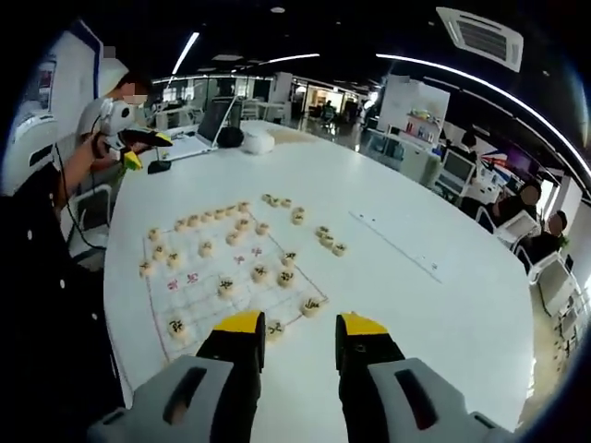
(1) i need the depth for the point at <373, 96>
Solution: 4576 mm
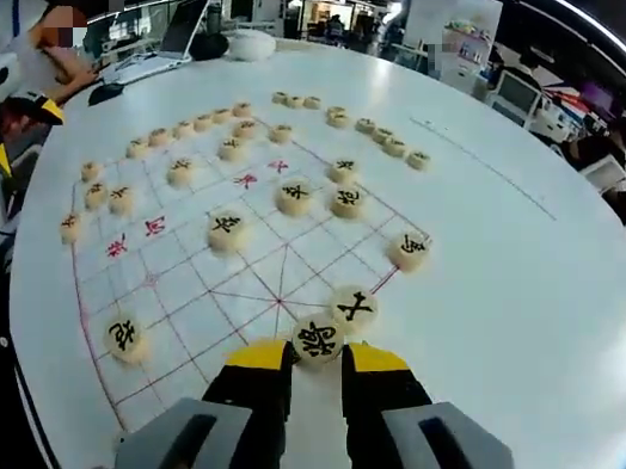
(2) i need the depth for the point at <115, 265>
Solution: 138 mm
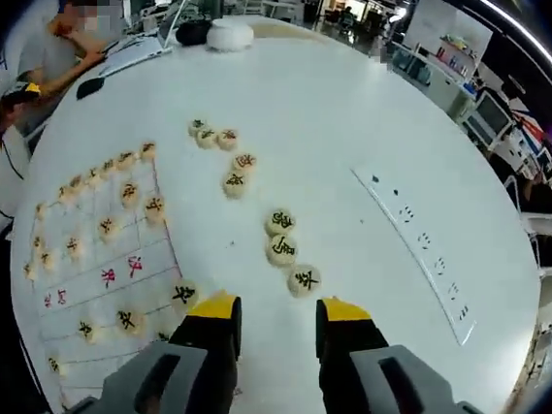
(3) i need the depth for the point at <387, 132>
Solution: 309 mm
